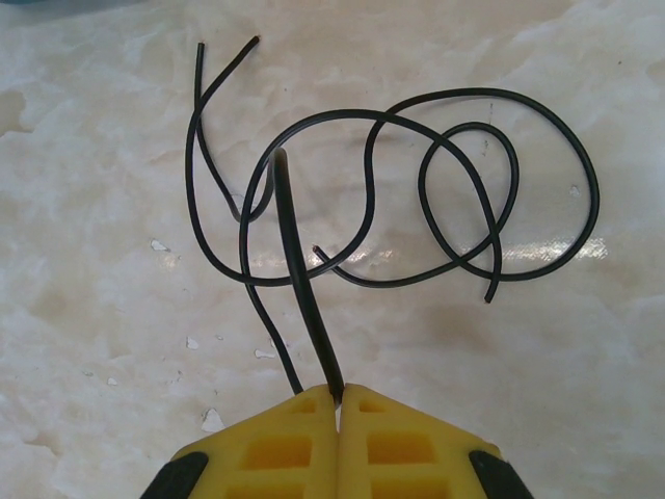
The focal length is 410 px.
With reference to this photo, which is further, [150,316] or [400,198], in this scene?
[150,316]

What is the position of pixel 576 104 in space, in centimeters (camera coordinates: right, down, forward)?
(10.3, -6.3, 17.2)

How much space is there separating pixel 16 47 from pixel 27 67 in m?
0.014

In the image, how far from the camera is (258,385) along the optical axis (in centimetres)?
20.6

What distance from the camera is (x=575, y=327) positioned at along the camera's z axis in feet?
0.569

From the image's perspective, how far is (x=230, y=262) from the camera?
20.8 cm

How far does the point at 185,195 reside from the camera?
21.2 cm

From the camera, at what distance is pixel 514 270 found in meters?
0.178

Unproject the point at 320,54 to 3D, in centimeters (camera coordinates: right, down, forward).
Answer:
(-0.6, -9.6, 19.5)

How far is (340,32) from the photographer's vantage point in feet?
0.632

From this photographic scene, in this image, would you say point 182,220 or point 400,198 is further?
point 182,220

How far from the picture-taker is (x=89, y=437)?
0.750 ft

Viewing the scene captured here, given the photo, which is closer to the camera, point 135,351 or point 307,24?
point 307,24

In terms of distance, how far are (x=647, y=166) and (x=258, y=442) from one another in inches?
7.28

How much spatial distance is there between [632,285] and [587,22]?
0.367 ft

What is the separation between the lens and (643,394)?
0.168 m

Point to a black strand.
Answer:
(298, 265)

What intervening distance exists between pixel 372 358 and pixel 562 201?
0.109m
